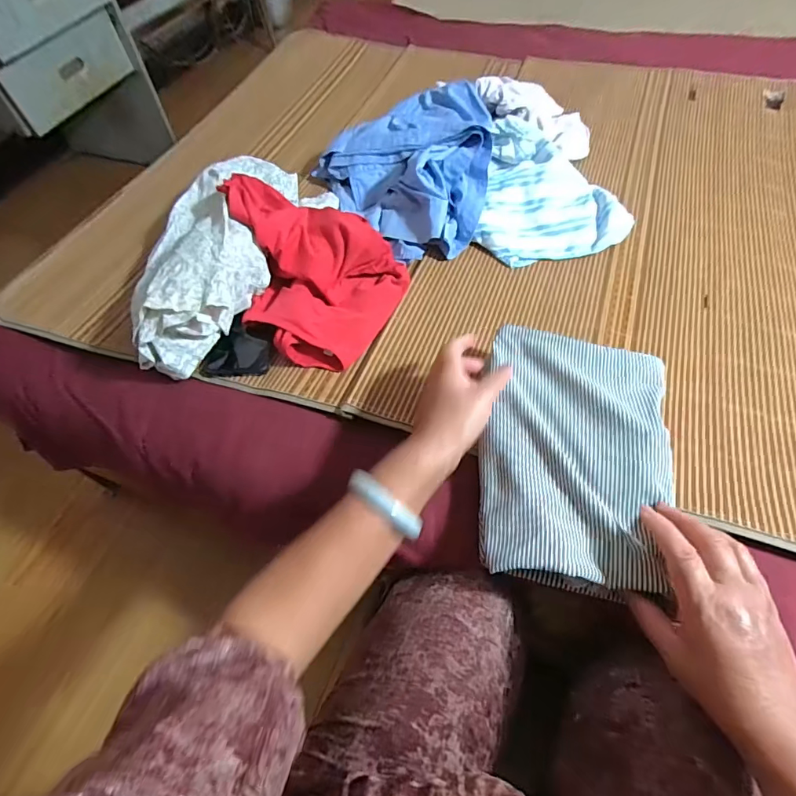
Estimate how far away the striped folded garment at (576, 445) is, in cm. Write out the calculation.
Edge pixels: (576, 338), (576, 593)
Real span: about 25.0 cm
Span in pixels = 593 - 338 = 255 px
Focal length: about 450 px
Distance from the camera = focal length * real span / span in pixels = 450 * 25.0 / 255 = 44.1 cm
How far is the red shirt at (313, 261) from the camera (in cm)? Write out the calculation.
Edge pixels: (232, 175), (347, 368)
Real span: about 29.0 cm
Span in pixels = sqrt((347 - 232)^2 + (368 - 175)^2) = 225 px
Distance from the camera = focal length * real span / span in pixels = 450 * 29.0 / 225 = 58.0 cm
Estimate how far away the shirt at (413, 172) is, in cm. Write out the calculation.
Edge pixels: (445, 83), (445, 259)
Real span: about 28.1 cm
Span in pixels = 259 - 83 = 176 px
Distance from the camera = focal length * real span / span in pixels = 450 * 28.1 / 176 = 71.8 cm
